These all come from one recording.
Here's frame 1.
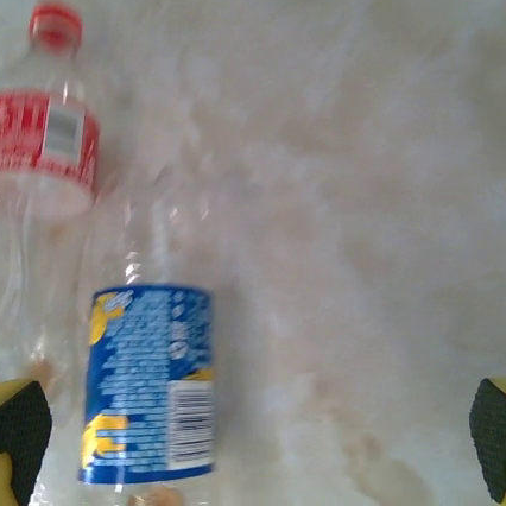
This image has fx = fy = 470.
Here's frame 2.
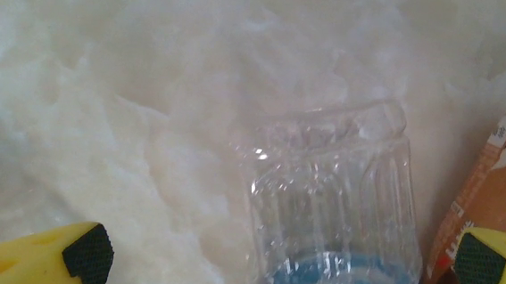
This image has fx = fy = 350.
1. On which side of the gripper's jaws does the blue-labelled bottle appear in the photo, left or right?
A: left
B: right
B
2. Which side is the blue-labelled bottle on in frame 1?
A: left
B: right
A
